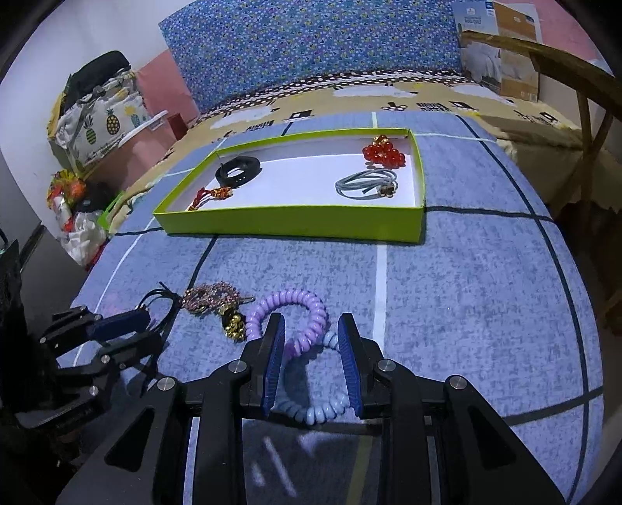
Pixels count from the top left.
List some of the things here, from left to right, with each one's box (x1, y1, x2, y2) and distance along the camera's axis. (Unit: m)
1. black cord bracelet: [137, 282, 182, 333]; 0.192 m
2. green shallow box: [154, 128, 425, 242]; 0.239 m
3. black cord bracelet: [215, 156, 261, 189]; 0.278 m
4. purple coil hair tie: [245, 289, 327, 360]; 0.132 m
5. light blue coil bracelet: [272, 332, 350, 426]; 0.105 m
6. gray cord bracelet: [335, 169, 398, 200]; 0.201 m
7. red bead bracelet: [362, 135, 405, 169]; 0.231 m

